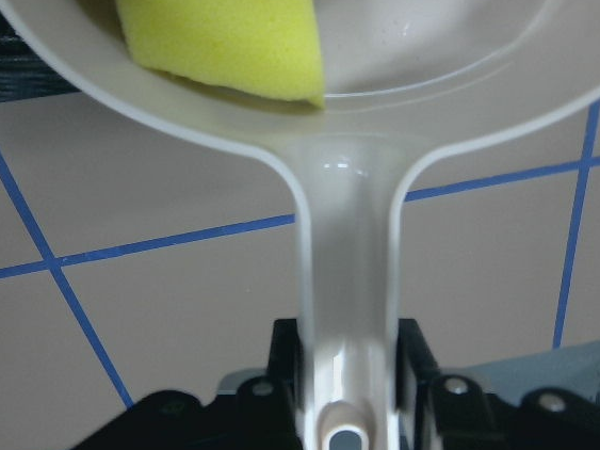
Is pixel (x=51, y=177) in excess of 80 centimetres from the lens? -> No.
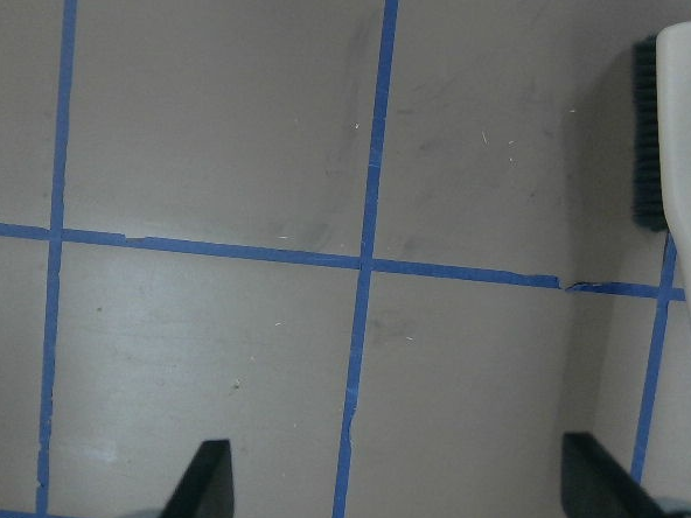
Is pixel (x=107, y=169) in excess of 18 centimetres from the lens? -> Yes.
